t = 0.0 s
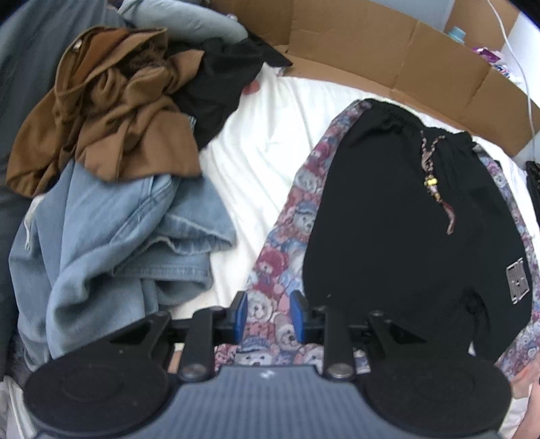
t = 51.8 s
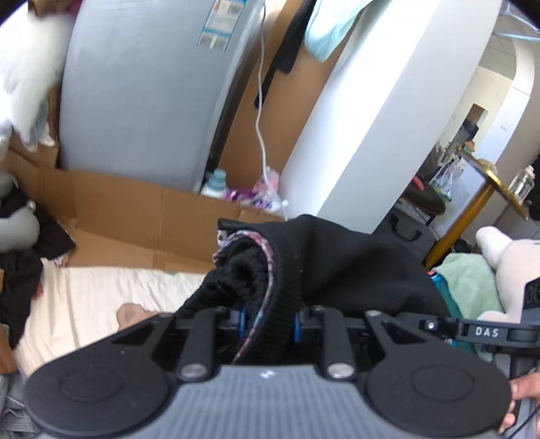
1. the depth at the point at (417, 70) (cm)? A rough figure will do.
About 39 centimeters.
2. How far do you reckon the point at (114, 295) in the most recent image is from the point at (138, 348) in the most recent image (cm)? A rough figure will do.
It comes to 59 centimeters.
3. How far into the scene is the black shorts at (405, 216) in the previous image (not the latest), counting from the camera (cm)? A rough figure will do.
It's 32 centimeters away.
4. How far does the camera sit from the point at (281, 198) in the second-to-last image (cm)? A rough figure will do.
Looks like 33 centimeters.
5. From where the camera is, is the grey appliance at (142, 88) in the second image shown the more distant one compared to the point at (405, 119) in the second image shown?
No
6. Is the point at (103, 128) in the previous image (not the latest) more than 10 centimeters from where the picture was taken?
Yes
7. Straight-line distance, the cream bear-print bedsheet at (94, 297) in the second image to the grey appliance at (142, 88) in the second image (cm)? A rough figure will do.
51 centimeters
